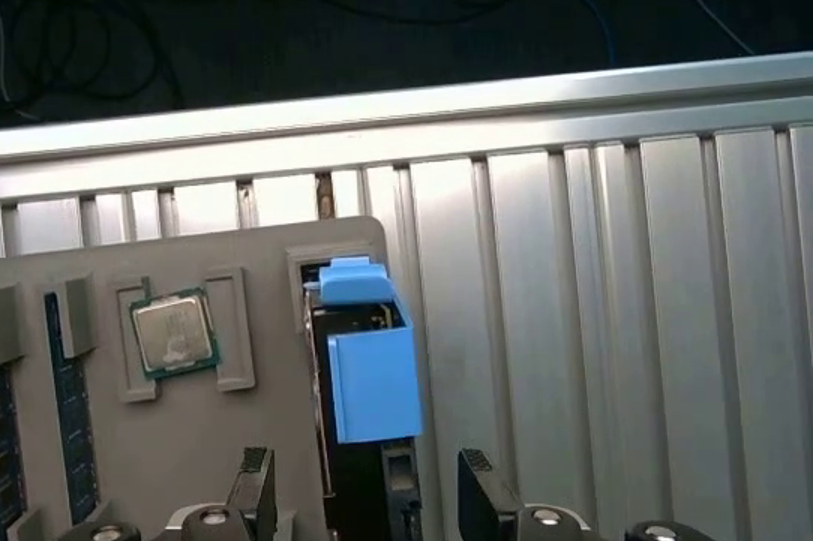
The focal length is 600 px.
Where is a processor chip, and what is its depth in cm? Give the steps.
Pixel: (171, 324)
Edges: (166, 296), (184, 372)
Size in the image = √((184 - 166)² + (372 - 296)²) = 78 px
Actual size ≈ 3.7 cm
Distance from the camera = focal length × actual size / size in the image = 600 × 3.7 / 78 = 28.5 cm
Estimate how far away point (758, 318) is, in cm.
30.4
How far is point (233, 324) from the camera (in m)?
0.281
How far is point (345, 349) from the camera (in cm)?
14.0
